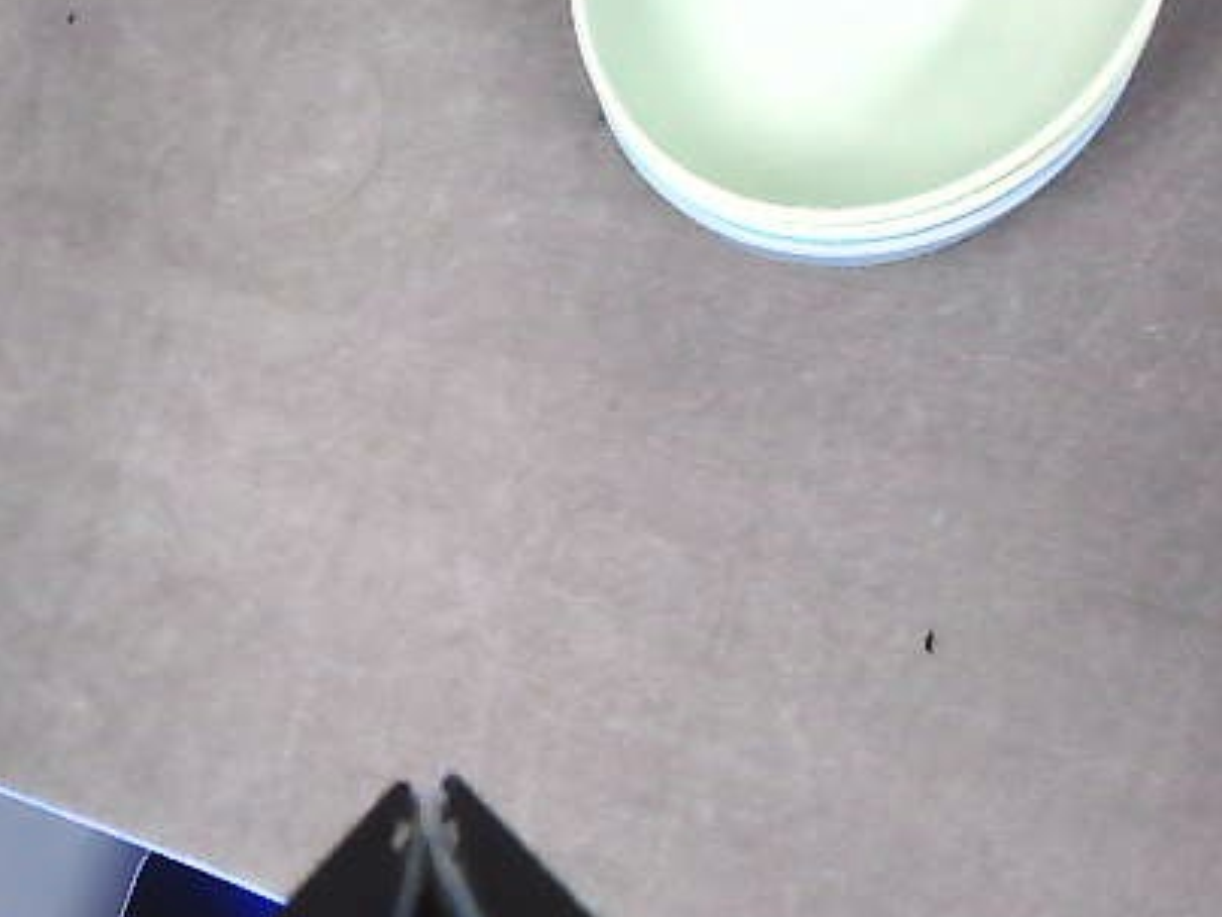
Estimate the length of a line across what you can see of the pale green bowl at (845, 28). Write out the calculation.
Real size ≈ 12.7 cm
Edges: (579, 31), (1147, 31)
Apparent size = 1147 − 579 = 568 px
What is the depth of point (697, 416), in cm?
39.7
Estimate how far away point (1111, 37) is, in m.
0.313
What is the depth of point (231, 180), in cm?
44.8
